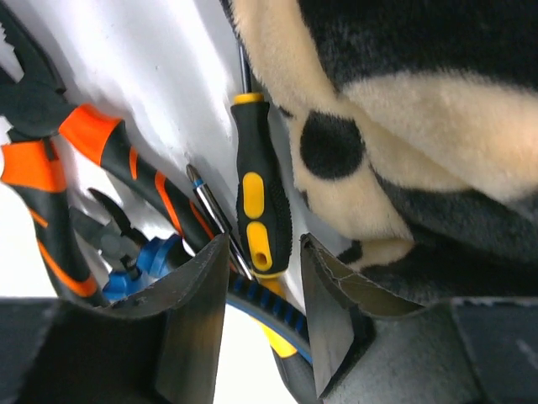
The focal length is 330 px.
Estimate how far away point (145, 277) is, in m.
0.182
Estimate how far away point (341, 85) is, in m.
0.100
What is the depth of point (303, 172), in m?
0.139
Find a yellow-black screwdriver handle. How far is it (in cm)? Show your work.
Position in the image: (259, 198)
Edges: (253, 93), (269, 277)
Size in pixels = √((269 - 253)² + (277 - 93)²) = 185 px
Actual size ≈ 9.9 cm
Depth = focal length · actual size / size in pixels = 330 · 9.9 / 185 = 17.7 cm
